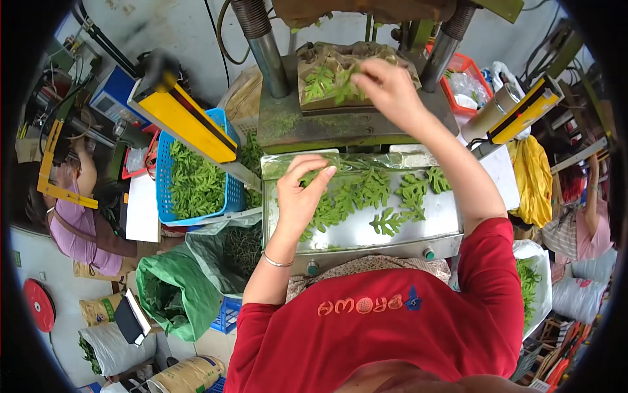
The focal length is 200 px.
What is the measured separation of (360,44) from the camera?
0.373m

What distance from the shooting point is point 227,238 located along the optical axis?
0.866 meters

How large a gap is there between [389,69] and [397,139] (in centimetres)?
23.9

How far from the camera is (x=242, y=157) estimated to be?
771 millimetres

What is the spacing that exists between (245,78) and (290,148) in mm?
642

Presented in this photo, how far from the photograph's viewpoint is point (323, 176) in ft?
0.908

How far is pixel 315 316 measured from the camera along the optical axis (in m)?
0.237

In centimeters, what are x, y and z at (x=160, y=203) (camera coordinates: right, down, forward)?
(-52.6, 2.1, 52.0)

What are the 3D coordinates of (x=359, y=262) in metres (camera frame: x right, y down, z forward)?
(0.090, 0.141, 0.408)

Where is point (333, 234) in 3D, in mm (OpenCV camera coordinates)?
(67, 165, 872)

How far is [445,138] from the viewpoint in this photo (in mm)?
213

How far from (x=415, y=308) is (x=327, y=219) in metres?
0.281

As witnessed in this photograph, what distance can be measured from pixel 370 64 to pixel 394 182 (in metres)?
0.329

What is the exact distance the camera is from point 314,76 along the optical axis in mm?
358

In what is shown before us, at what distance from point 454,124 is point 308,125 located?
353 millimetres

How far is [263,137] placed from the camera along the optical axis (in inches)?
16.21

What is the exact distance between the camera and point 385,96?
0.712 feet

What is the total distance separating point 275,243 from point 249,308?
0.452ft
